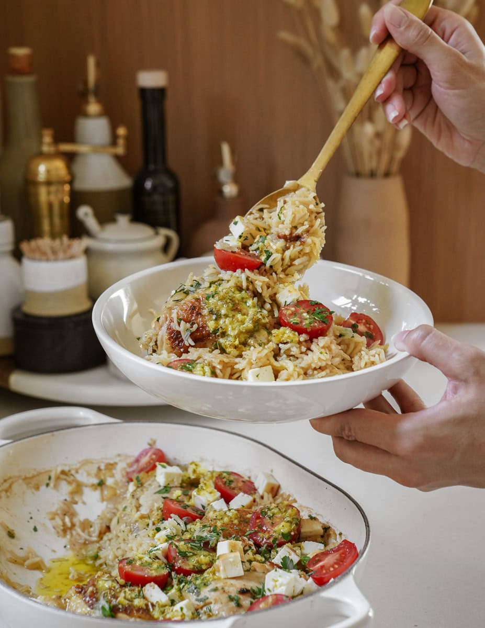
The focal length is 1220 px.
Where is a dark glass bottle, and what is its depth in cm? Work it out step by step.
Pixel: (154, 160)
Endpoints: (150, 70), (158, 226)
Apparent size = √((158 - 150)² + (226 - 70)²) = 156 px
Physical size ≈ 20.1 cm
Depth = focal length × physical size / apparent size = 1220 × 20.1 / 156 = 157.2 cm
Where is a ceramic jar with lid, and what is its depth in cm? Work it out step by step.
Pixel: (122, 248)
Endpoints: (87, 252), (178, 241)
Apparent size = √((178 - 87)² + (252 - 241)²) = 92 px
Physical size ≈ 11.3 cm
Depth = focal length × physical size / apparent size = 1220 × 11.3 / 92 = 149.8 cm
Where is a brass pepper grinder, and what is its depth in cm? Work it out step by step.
Pixel: (58, 182)
Endpoints: (33, 235), (121, 125)
Apparent size = √((121 - 33)² + (235 - 125)²) = 141 px
Physical size ≈ 17.6 cm
Depth = focal length × physical size / apparent size = 1220 × 17.6 / 141 = 152.3 cm
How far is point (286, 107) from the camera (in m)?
1.643
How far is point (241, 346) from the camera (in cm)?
103.0
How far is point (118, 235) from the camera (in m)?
1.494
